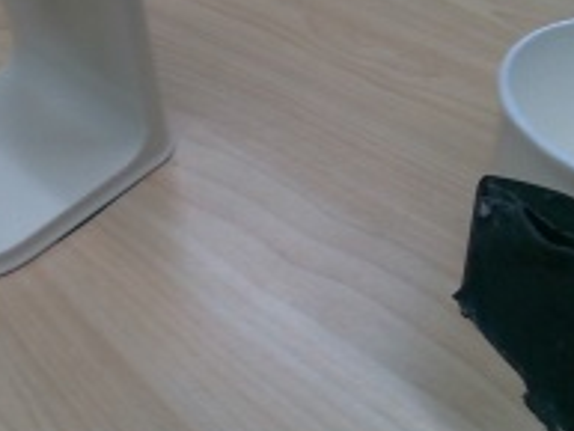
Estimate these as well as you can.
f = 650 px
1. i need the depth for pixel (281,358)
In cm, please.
22.2 cm
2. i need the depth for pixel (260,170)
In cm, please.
27.4 cm
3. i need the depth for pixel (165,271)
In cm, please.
24.1 cm
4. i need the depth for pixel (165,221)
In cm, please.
25.6 cm
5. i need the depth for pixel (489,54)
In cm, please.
32.4 cm
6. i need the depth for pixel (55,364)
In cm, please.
21.5 cm
